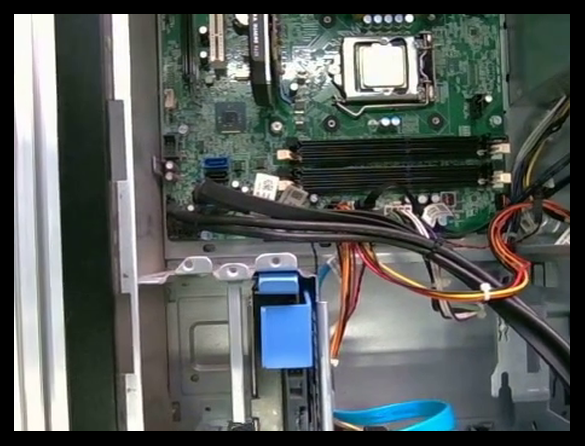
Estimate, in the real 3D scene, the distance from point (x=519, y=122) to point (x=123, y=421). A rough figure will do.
Around 33 centimetres

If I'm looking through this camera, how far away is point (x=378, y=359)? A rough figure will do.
Around 35 centimetres

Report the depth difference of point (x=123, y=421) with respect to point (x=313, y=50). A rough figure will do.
Around -17 centimetres

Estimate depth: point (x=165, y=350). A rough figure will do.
Around 33 centimetres

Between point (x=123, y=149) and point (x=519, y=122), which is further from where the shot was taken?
Point (x=519, y=122)

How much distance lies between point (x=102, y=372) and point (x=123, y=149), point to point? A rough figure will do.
Around 9 centimetres

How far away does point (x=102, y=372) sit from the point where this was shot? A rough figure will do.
Around 18 centimetres

